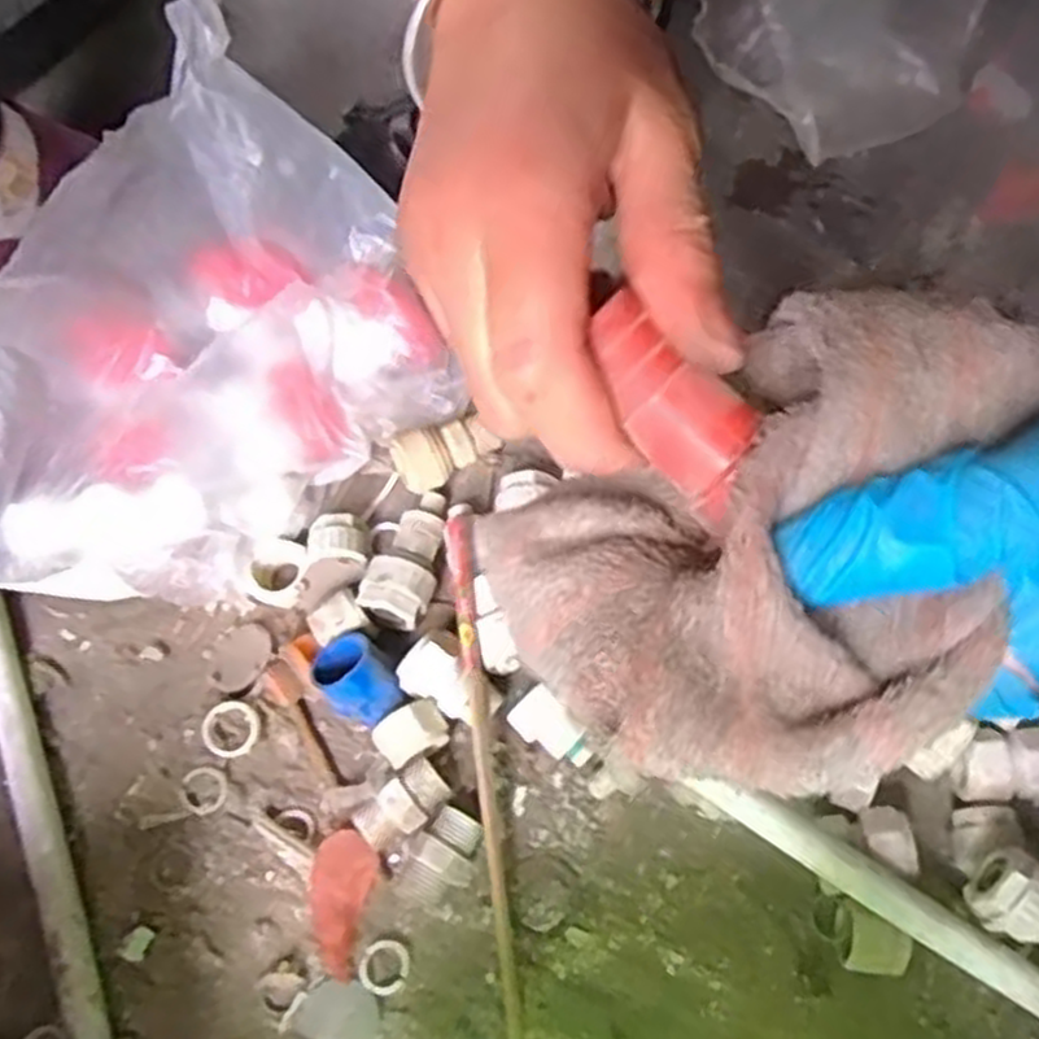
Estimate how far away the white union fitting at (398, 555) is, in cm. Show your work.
Edge pixels: (433, 493), (385, 626)
Physical span ≈ 6.8 cm
Span in pixels = √((433 - 385)² + (626 - 493)²) = 141 px
Focal length ≈ 950 px
Distance = focal length × physical span / span in pixels = 950 × 6.8 / 141 = 45.8 cm
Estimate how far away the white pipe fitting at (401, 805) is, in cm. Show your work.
Edge pixels: (363, 837), (441, 775)
Physical span ≈ 4.4 cm
Span in pixels = √((441 - 363)² + (837 - 775)²) = 100 px
Distance = focal length × physical span / span in pixels = 950 × 4.4 / 100 = 41.8 cm
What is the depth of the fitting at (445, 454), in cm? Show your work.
Edge pixels: (395, 475), (479, 420)
Physical span ≈ 5.1 cm
Span in pixels = √((479 - 395)² + (475 - 420)²) = 100 px
Distance = focal length × physical span / span in pixels = 950 × 5.1 / 100 = 48.5 cm
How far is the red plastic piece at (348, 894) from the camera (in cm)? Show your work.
Edge pixels: (360, 833), (324, 970)
Physical span ≈ 6.0 cm
Span in pixels = √((360 - 324)² + (970 - 833)²) = 142 px
Distance = focal length × physical span / span in pixels = 950 × 6.0 / 142 = 40.1 cm
